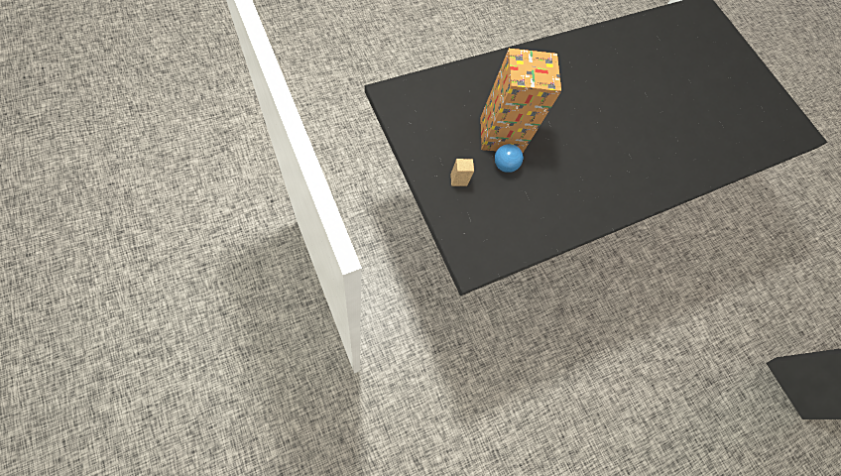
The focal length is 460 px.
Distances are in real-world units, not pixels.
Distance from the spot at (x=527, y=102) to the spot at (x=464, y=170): 19.2 centimetres
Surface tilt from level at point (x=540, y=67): 0 degrees
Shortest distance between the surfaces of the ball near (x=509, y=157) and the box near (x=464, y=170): 7.0 centimetres
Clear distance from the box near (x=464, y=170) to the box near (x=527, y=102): 8.3 centimetres
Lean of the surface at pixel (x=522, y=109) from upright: 0 degrees
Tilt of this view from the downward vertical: 22 degrees
